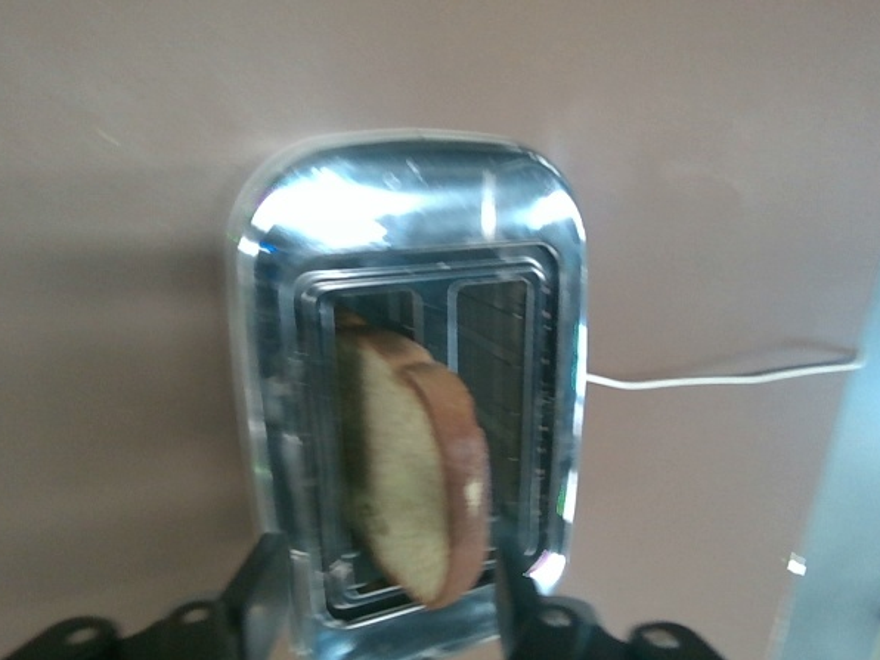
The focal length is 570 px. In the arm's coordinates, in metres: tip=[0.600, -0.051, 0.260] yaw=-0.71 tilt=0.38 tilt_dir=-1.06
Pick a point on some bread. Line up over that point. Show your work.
Bread: pixel (406, 464)
Spot straight below the gripper: (333, 450)
Error right in the picture ≈ 0.022 m
Error up in the picture ≈ 0.003 m
Picture right, in the arm's axes = (cos(yaw), sin(yaw)) = (cos(-0.71), sin(-0.71)) = (0.758, -0.652)
Picture up, in the arm's axes = (-sin(yaw), cos(yaw)) = (0.652, 0.758)
Move = error right × picture right + error up × picture up = 0.022 × (0.758, -0.652) + 0.003 × (0.652, 0.758) = (0.019, -0.012) m
New position = tip + move = (0.600, -0.051) + (0.019, -0.012) = (0.619, -0.063) m
Length of the move = √(0.019² + (-0.012)²) = 0.022 m
Lined up to begin with (within 0.02 m)? 0.022 ≥ 0.02, so no
